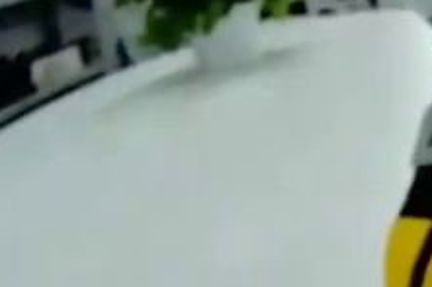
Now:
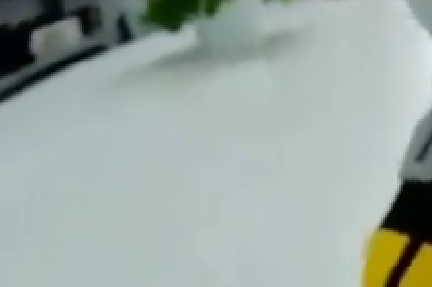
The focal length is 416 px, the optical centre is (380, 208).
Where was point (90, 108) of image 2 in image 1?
[94, 130]
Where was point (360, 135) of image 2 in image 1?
[367, 139]
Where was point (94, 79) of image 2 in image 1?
[96, 103]
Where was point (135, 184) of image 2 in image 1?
[143, 197]
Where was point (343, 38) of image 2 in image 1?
[341, 51]
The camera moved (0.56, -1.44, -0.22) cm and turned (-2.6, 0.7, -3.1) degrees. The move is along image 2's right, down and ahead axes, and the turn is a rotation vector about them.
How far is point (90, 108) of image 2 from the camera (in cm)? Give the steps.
In image 1: (94, 130)
Lens distortion: too large to triangulate
Depth: about 51.7 cm
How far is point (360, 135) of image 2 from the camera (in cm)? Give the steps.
In image 1: (367, 139)
Lens distortion: small
Without the rotation = (367, 139) rotated by (2.6, -0.7, 3.1) degrees = (366, 119)
Shift in y = 119 - 135 = -16 px
Pixels from centre = 119 - 208 = -89 px
Depth = (focal length * move down - pixels from centre * move ahead) / shift = (416 * (-1.44) - (-89) * (-0.22)) / (-16) = (-599.04 - 19.58) / (-16) = -618.62 / (-16) = 38.7 cm
